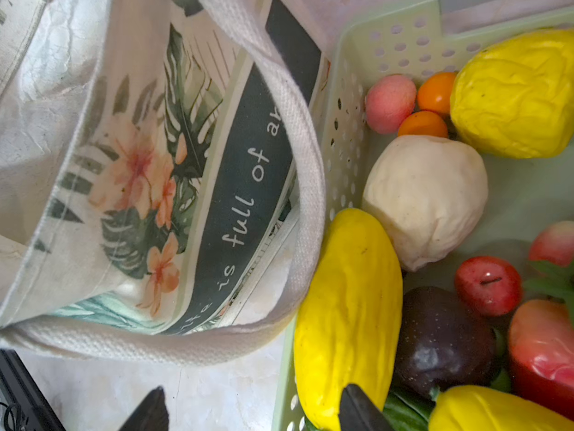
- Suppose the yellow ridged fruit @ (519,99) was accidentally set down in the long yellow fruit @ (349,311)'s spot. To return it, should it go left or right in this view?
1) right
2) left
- 1
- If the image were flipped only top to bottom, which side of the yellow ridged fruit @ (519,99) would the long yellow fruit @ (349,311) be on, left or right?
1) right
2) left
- 2
